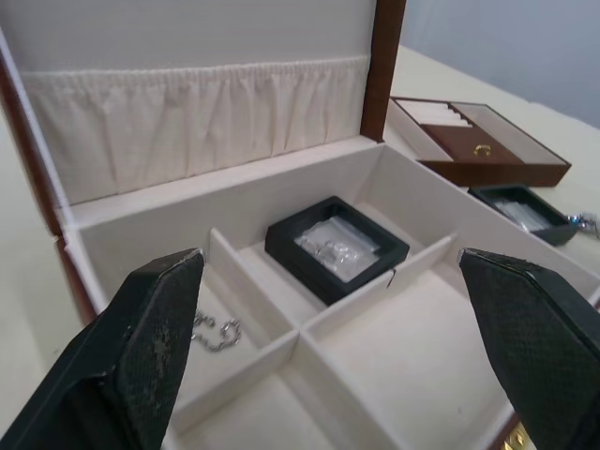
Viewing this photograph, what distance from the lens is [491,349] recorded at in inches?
3.35

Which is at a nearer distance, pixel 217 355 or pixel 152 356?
pixel 152 356

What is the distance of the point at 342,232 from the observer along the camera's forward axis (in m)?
0.252

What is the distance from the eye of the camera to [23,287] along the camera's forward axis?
19.4 cm

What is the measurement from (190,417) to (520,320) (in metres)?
0.123

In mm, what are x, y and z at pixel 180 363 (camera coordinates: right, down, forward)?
(-26, 30, 80)

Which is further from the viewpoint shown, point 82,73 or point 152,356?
point 82,73

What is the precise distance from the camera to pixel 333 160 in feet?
0.803

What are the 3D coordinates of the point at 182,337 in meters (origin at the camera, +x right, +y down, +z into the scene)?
(-0.026, 0.025, 0.082)

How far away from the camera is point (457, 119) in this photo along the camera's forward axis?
1.426ft

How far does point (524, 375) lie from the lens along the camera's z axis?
0.240 ft

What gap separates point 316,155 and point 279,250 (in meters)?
0.073

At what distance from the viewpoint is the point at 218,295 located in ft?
0.666

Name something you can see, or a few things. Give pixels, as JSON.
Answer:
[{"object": "silvery chain", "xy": [225, 328]}]

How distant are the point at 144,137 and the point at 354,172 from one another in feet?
0.474

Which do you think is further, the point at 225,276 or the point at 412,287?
the point at 412,287

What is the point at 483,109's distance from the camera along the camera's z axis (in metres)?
0.481

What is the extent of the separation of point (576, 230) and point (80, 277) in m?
0.365
